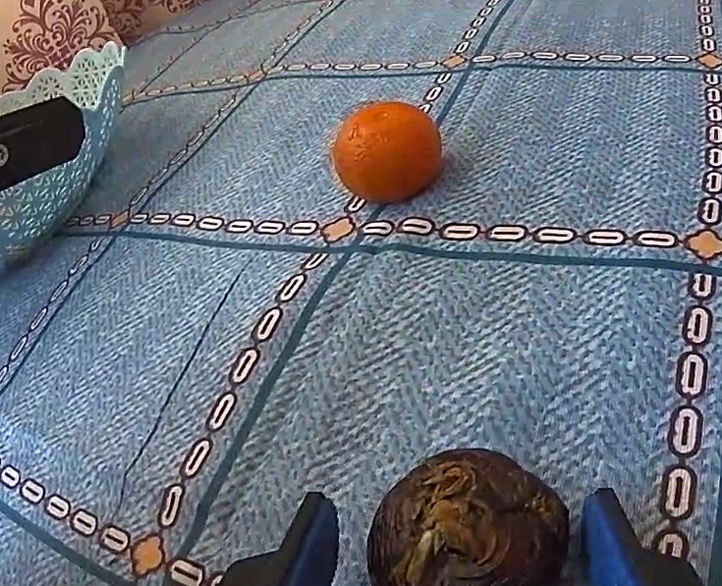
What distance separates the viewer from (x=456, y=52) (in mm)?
301

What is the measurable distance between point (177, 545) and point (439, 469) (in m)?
0.080

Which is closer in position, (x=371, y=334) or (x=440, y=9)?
(x=371, y=334)

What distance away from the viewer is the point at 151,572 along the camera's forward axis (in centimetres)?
14.5

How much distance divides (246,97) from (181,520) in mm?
250

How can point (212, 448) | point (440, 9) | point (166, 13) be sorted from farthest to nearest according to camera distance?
point (166, 13)
point (440, 9)
point (212, 448)

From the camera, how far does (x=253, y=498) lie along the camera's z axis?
0.152 metres

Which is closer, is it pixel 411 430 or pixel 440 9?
pixel 411 430

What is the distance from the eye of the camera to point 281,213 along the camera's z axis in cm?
24.2

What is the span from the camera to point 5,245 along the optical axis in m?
0.266

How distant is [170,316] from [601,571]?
0.570ft

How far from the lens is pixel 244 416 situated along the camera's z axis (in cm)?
17.2

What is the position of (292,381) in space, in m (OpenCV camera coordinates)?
(-0.020, 0.025, 0.176)

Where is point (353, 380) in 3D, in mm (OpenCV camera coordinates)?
(-2, 24, 168)

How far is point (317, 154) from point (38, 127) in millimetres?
143

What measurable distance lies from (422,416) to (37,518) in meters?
0.134

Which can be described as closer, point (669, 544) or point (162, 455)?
point (669, 544)

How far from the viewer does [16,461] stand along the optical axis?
0.192 metres

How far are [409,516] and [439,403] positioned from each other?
4.7cm

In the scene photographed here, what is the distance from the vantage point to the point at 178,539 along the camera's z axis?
0.150 m

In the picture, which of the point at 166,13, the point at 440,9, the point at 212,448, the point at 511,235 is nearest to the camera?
the point at 212,448

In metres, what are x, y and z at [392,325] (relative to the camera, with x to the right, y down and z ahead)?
(0.009, 0.009, 0.177)

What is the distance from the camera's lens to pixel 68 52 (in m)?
0.500
